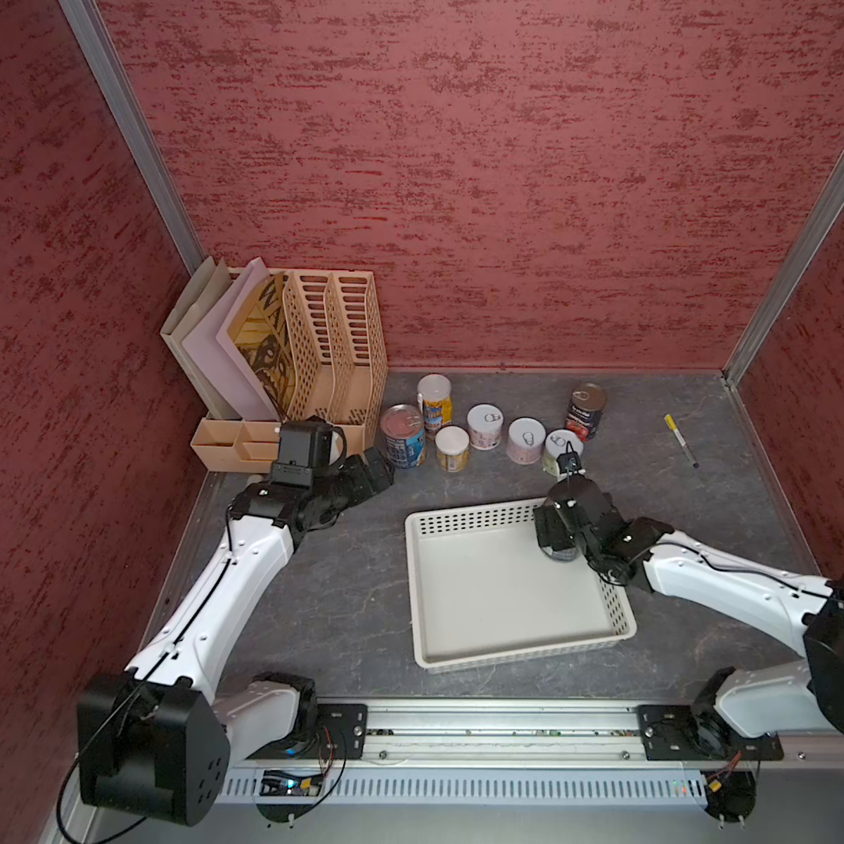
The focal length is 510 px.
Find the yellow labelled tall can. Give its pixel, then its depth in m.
(434, 390), 1.008 m
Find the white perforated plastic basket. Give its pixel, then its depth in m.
(484, 589), 0.901 m
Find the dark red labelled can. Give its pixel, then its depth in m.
(589, 399), 1.039 m
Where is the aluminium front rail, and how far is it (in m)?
(394, 733), 0.768 m
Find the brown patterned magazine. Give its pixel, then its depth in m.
(259, 331), 0.984 m
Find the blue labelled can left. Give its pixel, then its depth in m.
(402, 424), 0.988 m
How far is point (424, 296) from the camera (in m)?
1.102
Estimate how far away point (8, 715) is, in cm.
62.3
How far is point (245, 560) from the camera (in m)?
0.504
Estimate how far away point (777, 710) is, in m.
0.556
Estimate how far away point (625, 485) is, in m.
1.041
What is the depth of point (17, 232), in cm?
63.2
